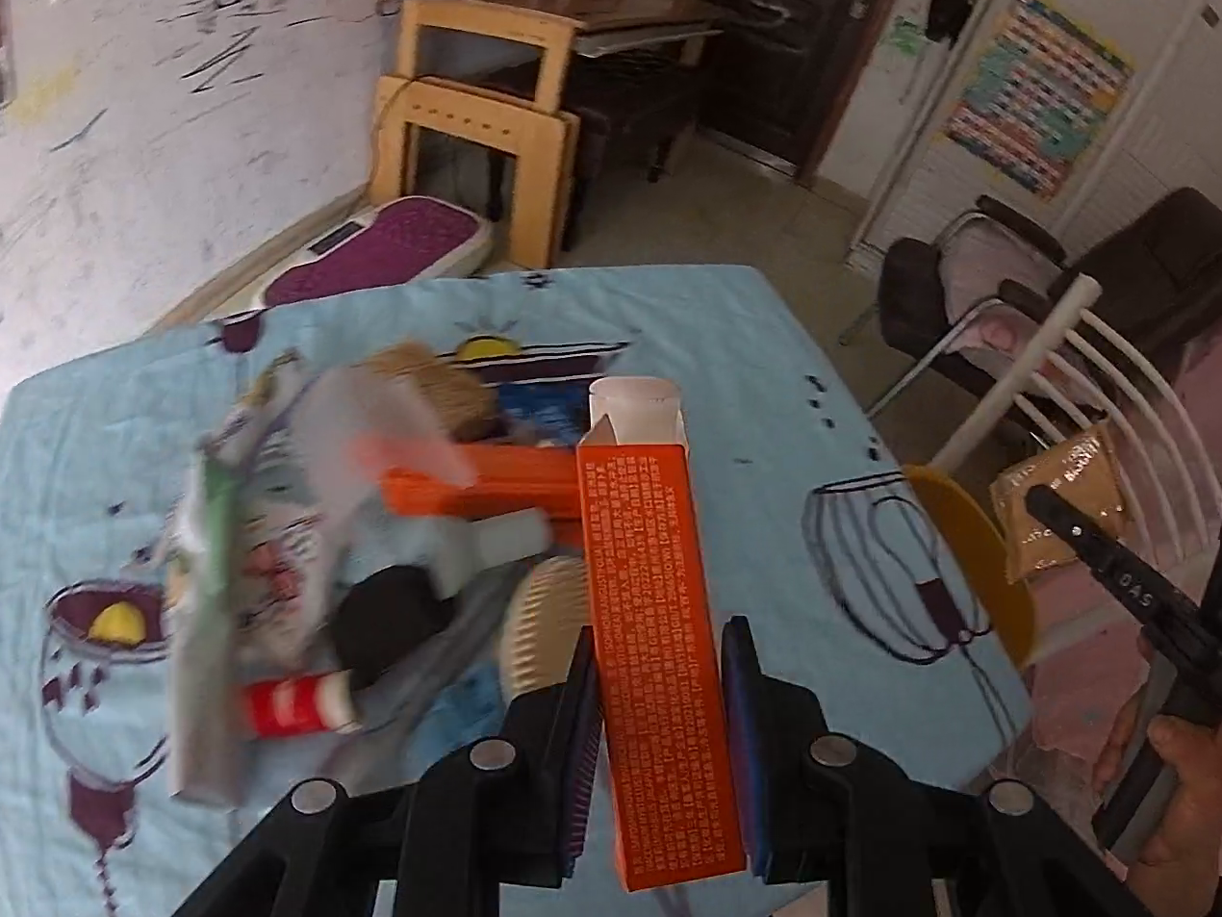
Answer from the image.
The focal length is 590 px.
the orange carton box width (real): 2 cm
